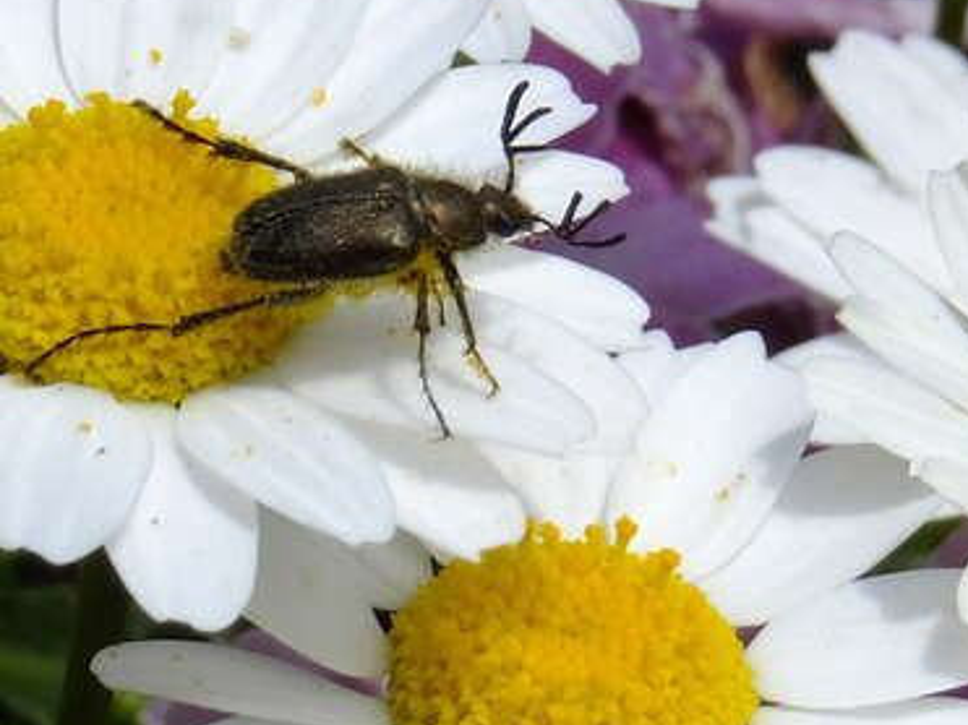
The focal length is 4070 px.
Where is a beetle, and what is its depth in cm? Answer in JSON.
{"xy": [369, 233], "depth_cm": 14.2}
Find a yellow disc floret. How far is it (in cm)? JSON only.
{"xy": [570, 674], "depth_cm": 14.0}
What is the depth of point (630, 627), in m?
0.143
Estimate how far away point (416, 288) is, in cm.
14.4
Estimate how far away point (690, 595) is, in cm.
14.7
